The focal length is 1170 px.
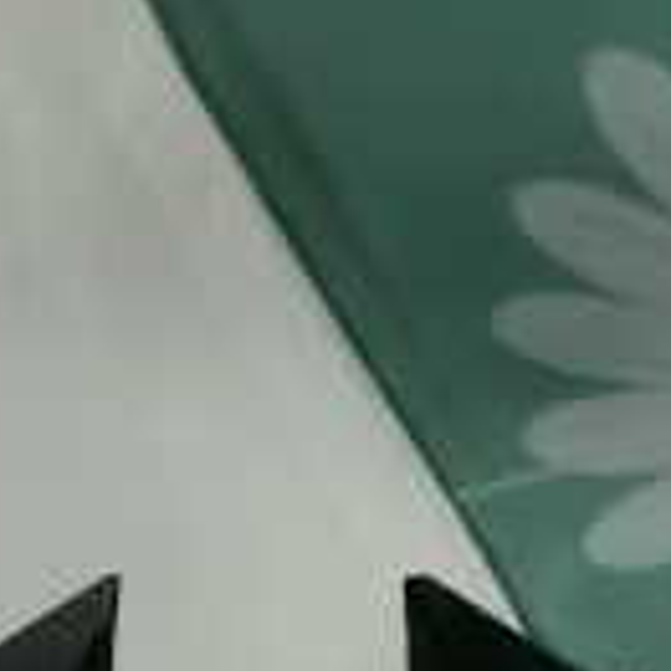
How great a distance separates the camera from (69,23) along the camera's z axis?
0.23m

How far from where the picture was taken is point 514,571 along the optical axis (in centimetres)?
22.5

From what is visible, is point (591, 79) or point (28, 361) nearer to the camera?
point (591, 79)

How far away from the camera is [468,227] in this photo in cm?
20.1

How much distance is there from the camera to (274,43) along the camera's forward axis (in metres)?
0.21

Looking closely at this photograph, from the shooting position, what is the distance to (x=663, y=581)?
8.24 inches

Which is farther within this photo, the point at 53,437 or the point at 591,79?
the point at 53,437

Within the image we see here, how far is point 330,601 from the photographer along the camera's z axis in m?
0.25

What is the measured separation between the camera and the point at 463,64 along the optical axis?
0.626ft

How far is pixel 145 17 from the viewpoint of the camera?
0.22 meters

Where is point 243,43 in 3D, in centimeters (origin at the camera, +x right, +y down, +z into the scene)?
(-1.6, -5.2, 21.0)

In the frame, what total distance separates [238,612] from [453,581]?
6.1 centimetres

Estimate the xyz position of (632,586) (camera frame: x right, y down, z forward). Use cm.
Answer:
(5.3, 4.5, 21.3)

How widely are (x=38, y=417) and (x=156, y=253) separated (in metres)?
0.07

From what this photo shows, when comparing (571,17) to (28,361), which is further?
(28,361)

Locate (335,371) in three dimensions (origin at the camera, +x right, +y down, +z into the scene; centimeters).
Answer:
(0.0, 0.7, 22.8)

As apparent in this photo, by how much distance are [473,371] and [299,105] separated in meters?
0.06

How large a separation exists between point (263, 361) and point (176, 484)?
0.148 ft

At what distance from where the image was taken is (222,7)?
20.9cm

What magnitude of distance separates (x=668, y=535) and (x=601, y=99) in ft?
0.25
